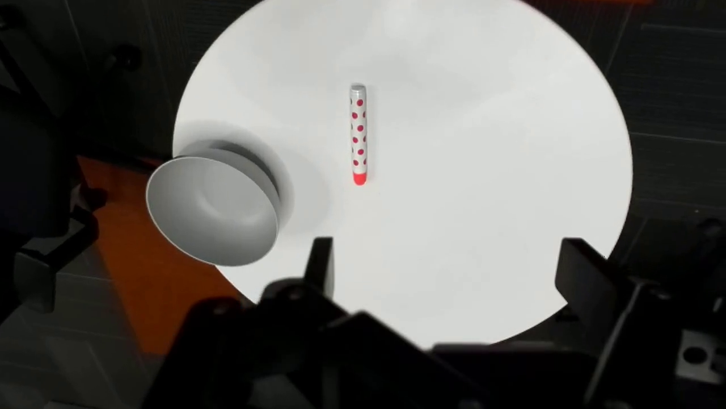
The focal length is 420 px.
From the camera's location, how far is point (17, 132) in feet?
3.051

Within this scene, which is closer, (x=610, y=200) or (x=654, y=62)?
(x=610, y=200)

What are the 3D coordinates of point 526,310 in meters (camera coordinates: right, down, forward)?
(0.255, 0.165, 0.660)

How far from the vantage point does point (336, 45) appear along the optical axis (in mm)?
453

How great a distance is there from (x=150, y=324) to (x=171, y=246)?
57.2 centimetres

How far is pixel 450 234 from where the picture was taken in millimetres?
591

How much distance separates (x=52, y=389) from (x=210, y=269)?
1.719 m

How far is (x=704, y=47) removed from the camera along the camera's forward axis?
3.586 feet

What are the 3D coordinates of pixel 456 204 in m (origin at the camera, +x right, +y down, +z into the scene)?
(0.123, -0.002, 0.560)

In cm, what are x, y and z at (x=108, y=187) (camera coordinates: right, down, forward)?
(-96.1, -7.0, 155.6)

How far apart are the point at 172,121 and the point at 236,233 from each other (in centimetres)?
97.9

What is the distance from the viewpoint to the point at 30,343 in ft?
7.443

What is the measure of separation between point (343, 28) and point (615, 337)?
0.420 metres

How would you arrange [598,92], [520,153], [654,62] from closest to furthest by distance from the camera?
1. [598,92]
2. [520,153]
3. [654,62]

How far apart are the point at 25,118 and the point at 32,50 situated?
0.571 meters

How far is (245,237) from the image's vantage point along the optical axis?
0.589 m

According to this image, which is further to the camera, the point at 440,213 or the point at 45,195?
the point at 45,195

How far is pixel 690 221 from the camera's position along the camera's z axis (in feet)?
4.505

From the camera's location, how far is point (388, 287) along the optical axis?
66.6cm

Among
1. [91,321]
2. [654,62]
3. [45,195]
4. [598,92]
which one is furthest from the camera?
[91,321]

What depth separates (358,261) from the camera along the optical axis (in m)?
0.639

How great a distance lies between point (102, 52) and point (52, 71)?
211 millimetres

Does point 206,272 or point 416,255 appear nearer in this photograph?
point 416,255
